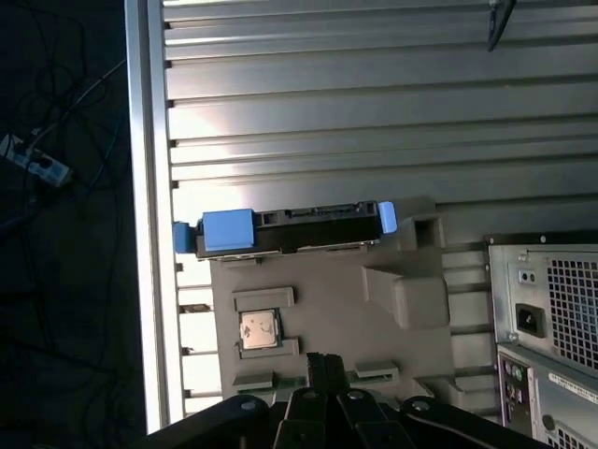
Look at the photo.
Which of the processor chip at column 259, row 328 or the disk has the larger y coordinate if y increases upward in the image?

the disk

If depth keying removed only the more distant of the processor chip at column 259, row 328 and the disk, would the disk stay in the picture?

yes

